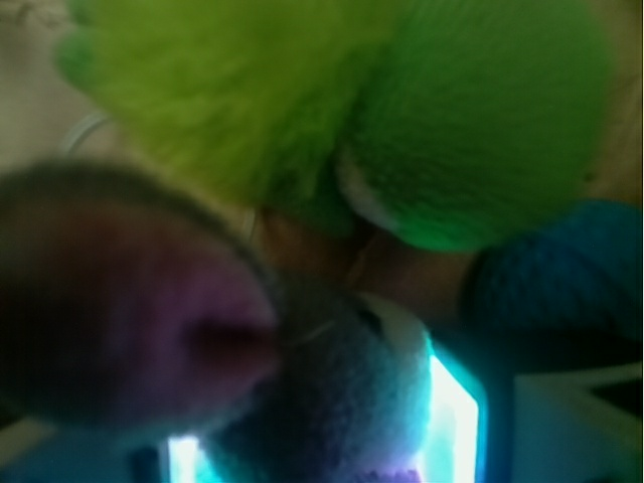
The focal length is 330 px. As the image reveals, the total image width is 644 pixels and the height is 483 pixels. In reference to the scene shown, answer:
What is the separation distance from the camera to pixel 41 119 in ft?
0.216

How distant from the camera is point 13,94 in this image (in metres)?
0.064

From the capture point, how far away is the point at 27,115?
6.5 cm

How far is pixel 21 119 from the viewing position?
2.58 inches

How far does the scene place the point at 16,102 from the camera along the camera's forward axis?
64 millimetres

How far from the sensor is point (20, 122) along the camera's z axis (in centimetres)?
6.6

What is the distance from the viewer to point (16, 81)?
0.063m

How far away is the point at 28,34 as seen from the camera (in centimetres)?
6.1
